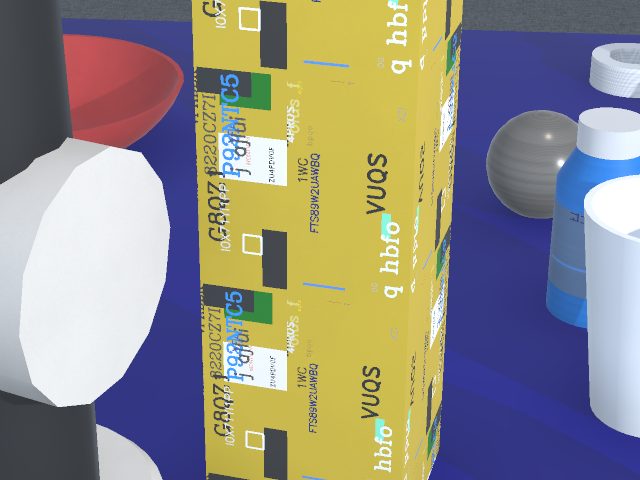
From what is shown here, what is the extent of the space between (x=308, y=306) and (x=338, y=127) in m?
0.066

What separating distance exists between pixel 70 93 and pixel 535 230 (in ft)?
1.026

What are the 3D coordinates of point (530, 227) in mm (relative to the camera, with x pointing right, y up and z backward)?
(110, 7, -772)

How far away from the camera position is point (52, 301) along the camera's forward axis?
1.387 ft

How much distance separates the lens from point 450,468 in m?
0.576

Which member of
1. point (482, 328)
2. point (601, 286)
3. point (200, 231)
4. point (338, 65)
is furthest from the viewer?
point (482, 328)

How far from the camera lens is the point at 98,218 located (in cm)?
43.6

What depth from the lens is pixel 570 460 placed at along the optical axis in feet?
1.909

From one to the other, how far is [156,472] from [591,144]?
0.252 m

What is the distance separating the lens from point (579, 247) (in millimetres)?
662

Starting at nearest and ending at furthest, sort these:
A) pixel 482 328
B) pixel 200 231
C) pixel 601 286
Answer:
pixel 200 231 → pixel 601 286 → pixel 482 328

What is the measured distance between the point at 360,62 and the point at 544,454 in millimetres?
210

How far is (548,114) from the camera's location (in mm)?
761

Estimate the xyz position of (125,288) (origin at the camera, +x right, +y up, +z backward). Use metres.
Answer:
(-0.060, -0.015, -0.458)

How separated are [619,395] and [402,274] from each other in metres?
0.158

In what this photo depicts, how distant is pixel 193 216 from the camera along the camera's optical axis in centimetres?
78.0

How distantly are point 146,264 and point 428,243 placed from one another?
9.8 cm

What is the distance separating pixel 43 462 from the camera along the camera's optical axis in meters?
0.467

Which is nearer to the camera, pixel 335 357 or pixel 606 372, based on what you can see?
pixel 335 357

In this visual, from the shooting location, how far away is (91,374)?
1.478 ft

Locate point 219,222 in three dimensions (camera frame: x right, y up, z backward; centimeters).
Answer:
(-3.3, 0.6, -48.6)

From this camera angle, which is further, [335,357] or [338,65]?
[335,357]
